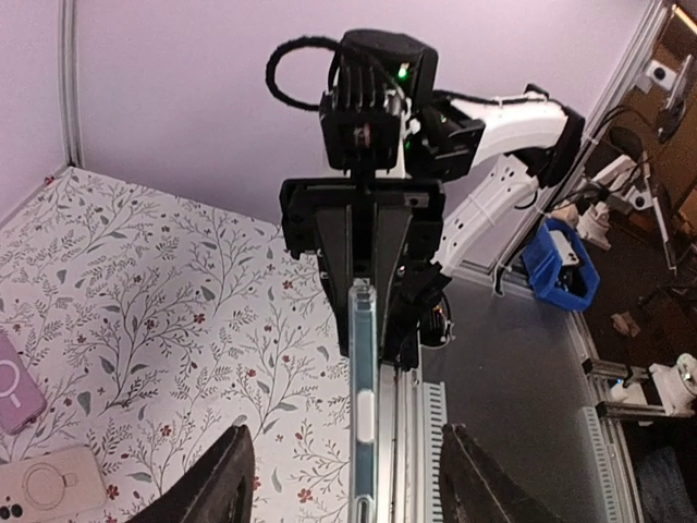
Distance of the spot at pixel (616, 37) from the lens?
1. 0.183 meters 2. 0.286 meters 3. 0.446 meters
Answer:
3
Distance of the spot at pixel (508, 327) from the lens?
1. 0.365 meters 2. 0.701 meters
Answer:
2
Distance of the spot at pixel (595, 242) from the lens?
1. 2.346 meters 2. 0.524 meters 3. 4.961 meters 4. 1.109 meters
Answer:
4
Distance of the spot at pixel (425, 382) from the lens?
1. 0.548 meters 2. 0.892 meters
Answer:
1
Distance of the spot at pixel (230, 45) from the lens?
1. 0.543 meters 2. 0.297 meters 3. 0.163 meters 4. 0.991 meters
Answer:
1
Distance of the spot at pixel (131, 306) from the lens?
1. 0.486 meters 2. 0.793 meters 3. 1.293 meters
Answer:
1
